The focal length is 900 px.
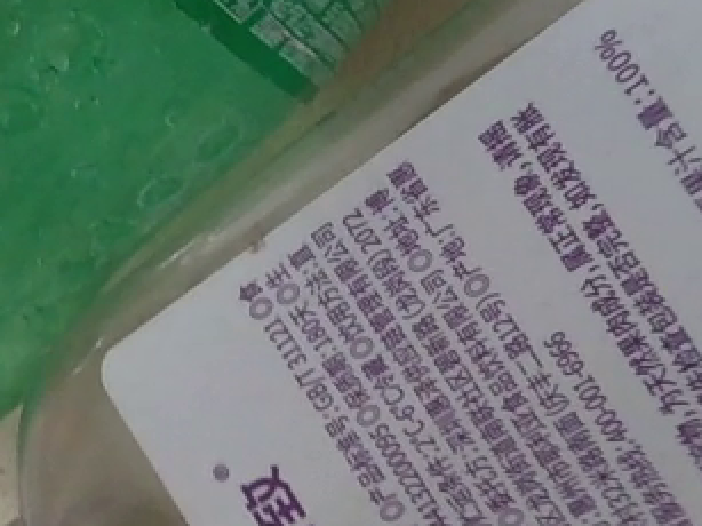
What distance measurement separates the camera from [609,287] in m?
0.074

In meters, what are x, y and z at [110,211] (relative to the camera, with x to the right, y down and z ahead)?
(-0.022, -0.005, 0.081)

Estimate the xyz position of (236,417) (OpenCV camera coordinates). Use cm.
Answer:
(-1.0, 1.4, 8.0)

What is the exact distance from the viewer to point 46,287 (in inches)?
3.23

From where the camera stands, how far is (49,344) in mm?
86

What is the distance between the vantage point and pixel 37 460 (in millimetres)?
90

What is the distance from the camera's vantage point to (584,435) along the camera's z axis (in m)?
0.075

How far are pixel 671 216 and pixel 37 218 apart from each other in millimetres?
52

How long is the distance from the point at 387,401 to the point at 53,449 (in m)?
0.036

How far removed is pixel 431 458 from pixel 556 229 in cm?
2.2

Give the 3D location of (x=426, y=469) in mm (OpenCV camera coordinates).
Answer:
(7, 18, 77)

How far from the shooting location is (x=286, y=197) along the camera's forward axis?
0.085m

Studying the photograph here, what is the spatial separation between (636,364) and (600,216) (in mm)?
12

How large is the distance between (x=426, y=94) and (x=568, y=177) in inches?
0.61

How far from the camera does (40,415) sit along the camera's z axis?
8.9cm

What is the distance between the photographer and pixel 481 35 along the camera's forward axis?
0.263 ft

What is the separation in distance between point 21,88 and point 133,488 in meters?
0.038

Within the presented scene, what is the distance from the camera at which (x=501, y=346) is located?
2.99 inches
